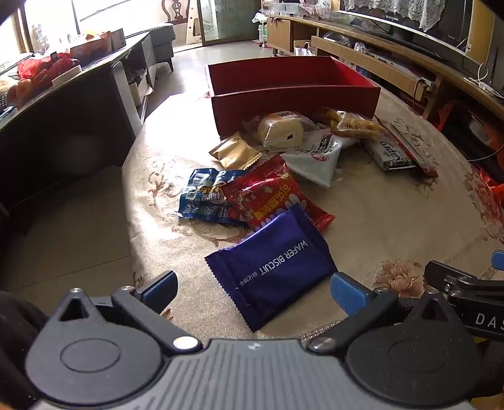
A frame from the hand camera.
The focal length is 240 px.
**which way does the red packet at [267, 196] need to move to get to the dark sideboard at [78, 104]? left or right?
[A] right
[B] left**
B

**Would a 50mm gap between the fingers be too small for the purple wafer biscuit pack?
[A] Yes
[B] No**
A

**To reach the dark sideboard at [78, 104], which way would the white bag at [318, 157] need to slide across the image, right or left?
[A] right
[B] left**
B

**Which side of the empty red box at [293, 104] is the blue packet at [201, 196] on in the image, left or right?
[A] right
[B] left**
B

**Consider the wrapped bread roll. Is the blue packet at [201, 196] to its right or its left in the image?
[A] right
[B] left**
B

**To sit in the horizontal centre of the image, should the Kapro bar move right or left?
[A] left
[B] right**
A

